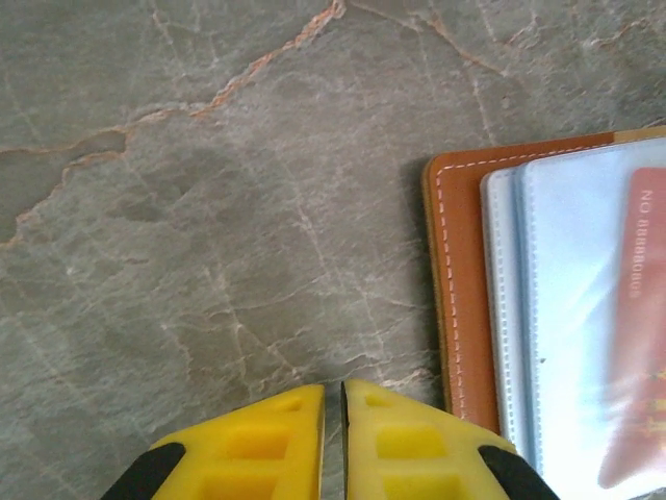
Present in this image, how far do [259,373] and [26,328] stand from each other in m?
0.046

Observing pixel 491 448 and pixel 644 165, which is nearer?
pixel 491 448

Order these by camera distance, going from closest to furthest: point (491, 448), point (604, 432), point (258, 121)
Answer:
point (491, 448), point (258, 121), point (604, 432)

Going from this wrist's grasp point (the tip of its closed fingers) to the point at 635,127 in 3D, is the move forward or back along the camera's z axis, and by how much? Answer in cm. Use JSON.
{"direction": "forward", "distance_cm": 1.8}

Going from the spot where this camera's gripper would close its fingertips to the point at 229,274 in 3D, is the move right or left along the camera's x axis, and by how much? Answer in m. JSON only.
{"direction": "left", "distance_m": 0.022}

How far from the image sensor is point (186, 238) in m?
0.083

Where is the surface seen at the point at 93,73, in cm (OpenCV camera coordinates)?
(-4.4, -3.3, 7.5)

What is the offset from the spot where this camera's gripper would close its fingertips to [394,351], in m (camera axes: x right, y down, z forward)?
(0.015, -0.010, 0.006)

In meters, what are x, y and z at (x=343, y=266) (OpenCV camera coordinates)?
(0.004, 0.003, 0.093)

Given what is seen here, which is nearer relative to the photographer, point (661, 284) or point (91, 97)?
point (91, 97)

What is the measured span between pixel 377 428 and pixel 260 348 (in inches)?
1.27

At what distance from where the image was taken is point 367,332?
0.097 metres

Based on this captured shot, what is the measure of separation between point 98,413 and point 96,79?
0.065 metres

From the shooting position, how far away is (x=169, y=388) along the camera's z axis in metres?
0.086

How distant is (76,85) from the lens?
0.075m

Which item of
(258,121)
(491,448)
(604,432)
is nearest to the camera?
(491,448)

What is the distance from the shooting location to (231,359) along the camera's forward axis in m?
0.089

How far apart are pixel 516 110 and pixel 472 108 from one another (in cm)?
1.3

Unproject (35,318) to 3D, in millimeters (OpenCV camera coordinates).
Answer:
(-56, 13, 77)

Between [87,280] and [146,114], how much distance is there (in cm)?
3.4

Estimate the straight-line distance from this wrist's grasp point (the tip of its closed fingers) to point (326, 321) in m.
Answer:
0.019

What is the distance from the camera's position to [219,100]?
0.082m

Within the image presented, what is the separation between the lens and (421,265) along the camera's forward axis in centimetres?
9.9

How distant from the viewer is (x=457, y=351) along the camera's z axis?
9.5cm

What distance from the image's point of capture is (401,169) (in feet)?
0.309

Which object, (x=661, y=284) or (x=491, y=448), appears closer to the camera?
(x=491, y=448)

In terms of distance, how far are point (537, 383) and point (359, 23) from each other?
92 millimetres
